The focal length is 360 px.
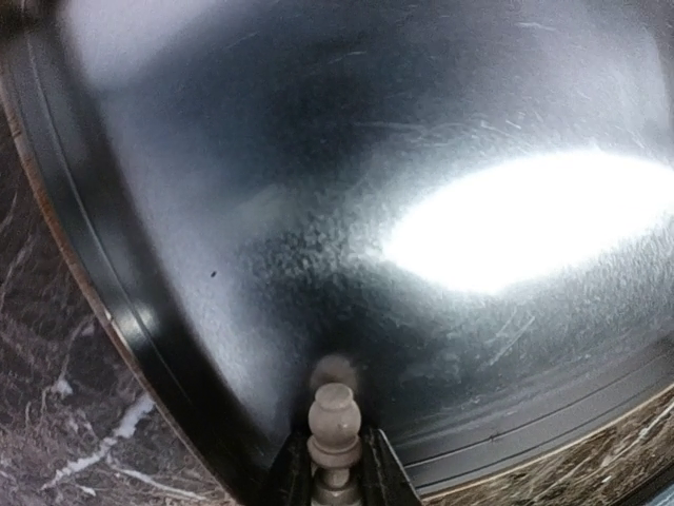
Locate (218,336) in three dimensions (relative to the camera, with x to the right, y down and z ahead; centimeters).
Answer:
(-2.7, 2.0, 8.5)

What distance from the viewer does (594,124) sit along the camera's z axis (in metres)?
0.070

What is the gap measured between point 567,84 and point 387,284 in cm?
6.7

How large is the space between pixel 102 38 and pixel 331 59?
0.055 m

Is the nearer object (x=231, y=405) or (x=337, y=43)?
(x=337, y=43)

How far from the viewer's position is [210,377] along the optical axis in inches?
3.45

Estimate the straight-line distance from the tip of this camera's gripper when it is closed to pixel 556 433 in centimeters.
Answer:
7.6

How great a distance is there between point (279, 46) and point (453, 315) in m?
0.073

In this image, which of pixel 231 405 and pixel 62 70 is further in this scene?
pixel 231 405

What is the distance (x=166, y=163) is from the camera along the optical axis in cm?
7.3

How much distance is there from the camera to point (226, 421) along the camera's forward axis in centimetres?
9.2

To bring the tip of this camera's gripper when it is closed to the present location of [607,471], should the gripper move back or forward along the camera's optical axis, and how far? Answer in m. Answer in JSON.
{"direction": "forward", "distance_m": 0.019}

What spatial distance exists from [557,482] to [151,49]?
0.202 metres

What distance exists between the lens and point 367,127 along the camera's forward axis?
0.072 m

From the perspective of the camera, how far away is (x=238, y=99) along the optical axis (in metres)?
0.070

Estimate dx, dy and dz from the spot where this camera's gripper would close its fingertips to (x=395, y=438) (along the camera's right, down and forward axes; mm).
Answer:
(17, -2, 1)

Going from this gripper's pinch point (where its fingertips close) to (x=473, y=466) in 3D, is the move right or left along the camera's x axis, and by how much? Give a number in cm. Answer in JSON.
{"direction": "right", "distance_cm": 4.5}

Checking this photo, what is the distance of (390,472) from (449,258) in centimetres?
5.0

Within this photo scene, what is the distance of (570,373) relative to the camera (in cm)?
8.8

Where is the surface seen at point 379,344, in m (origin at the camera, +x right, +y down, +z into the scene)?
(0.013, 0.022, 0.085)

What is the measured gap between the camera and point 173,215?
0.076m

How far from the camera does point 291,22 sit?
6.6 centimetres

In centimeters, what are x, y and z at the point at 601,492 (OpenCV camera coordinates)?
(14.0, 12.2, 11.9)

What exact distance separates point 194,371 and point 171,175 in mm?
50
